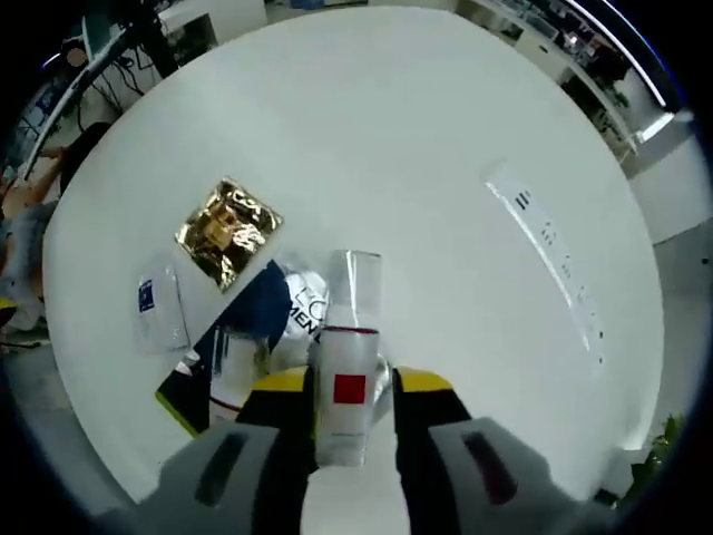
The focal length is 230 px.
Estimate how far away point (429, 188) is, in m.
0.159
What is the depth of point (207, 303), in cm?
13.0
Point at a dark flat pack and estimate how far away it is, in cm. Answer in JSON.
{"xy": [184, 385], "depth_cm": 11.3}
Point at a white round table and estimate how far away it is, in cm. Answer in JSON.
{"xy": [423, 123], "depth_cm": 17.5}
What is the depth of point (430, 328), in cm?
13.8
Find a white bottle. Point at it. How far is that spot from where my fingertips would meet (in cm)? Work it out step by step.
Where the fingertips would meet: at (373, 361), depth ≈ 12.8 cm
White bottle: at (343, 385), depth ≈ 9.9 cm
Ahead = object depth - fingertip depth = 9.9 - 12.8 = -2.9 cm
Right of the fingertips ≈ -1.6 cm
Down from the fingertips ≈ 0.0 cm
Straight-line distance = √(ahead² + right² + down²) = √((-2.9)² + (-1.6)² + 0.0²) = 3.3 cm
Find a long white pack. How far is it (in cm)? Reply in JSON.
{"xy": [547, 258], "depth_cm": 15.7}
